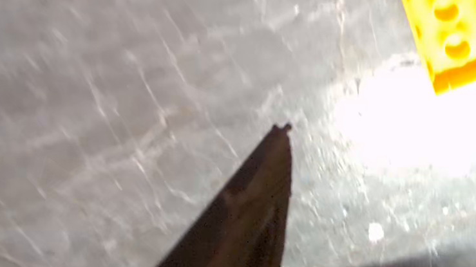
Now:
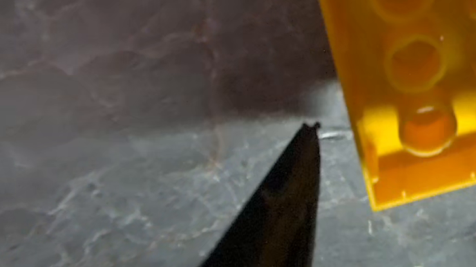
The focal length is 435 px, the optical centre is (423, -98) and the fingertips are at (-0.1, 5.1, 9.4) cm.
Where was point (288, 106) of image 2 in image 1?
[380, 44]
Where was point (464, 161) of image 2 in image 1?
out of view
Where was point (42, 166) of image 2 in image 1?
[256, 84]
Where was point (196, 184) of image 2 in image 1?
[331, 94]
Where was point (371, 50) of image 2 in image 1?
[424, 6]
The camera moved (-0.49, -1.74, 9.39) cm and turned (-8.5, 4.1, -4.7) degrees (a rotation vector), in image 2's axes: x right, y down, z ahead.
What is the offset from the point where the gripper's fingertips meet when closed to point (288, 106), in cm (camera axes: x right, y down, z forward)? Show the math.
In image 1: (380, 44)
Lens distortion: small
Corrected for the turn = (380, 44) rotated by (8.5, -4.1, 4.7) degrees = (342, -29)
Parallax in y = -29 - 106 = -135 px
Pixels from centre = -29 - (-98) = 69 px
Depth = (focal length · move down - pixels from centre · move ahead) / parallax = (435 · (-1.74) - 69 · 9.39) / (-135) = (-756.9 - 647.91) / (-135) = -1404.81 / (-135) = 10.4 cm
Right of the camera ≈ -3.2 cm
Down from the camera ≈ 4.6 cm
From the fingertips = (right, down, depth) - fingertips = (-3.2, 4.6, 10.4) - (-0.1, 5.1, 9.4) = (-3.1, -0.5, 1.0) cm
Between the fingers? maybe
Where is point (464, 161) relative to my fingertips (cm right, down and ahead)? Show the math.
In image 1: out of view, so can't triangulate
Depth by eye ≈ 9.7 cm
Right of the camera ≈ 0.9 cm
Down from the camera ≈ 5.4 cm
From the fingertips = (right, down, depth) - fingertips = (0.9, 5.4, 9.7) - (-0.1, 5.1, 9.4) = (1.0, 0.3, 0.3) cm
Between the fingers? yes
